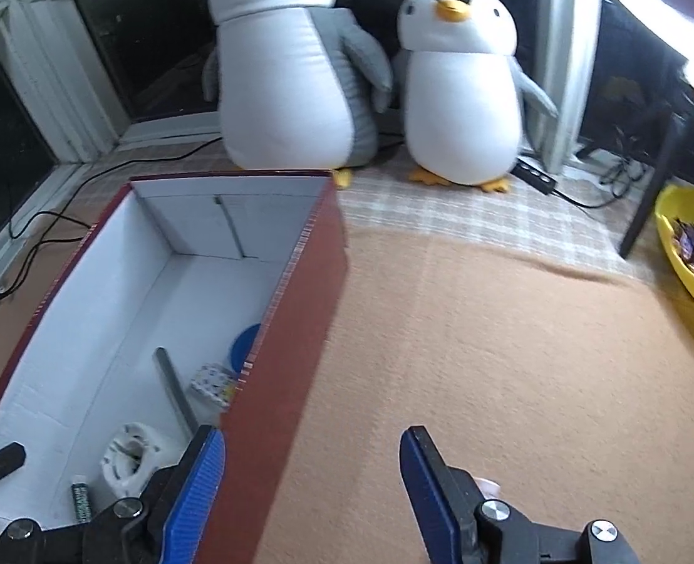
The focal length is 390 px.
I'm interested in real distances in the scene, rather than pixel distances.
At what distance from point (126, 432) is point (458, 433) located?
8.89 inches

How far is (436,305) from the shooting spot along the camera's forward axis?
30.7 cm

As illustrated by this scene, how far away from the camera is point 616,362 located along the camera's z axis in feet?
0.844

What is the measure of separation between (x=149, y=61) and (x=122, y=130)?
0.156 m

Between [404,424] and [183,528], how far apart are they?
201 mm

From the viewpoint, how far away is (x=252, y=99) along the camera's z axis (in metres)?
0.353

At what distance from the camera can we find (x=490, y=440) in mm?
234

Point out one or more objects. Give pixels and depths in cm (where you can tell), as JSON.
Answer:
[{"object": "yellow fruit bowl", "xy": [684, 269]}, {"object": "dark-red box", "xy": [302, 300], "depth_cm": 22.8}]

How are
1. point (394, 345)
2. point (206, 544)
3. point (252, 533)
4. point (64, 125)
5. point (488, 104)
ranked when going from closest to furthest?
point (206, 544) < point (252, 533) < point (394, 345) < point (488, 104) < point (64, 125)

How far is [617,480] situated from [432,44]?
0.382 metres

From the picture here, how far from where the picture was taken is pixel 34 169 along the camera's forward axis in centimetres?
50.6

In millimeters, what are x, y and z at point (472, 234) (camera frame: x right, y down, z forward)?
(120, -48, 357)

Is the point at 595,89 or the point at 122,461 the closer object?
the point at 122,461

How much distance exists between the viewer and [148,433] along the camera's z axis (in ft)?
0.675

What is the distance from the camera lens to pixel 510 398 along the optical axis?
252 mm

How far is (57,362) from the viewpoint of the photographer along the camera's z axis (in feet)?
0.773

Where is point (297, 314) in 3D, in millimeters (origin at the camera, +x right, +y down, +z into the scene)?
(-29, 19, 223)

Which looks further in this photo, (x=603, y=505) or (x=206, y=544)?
(x=603, y=505)
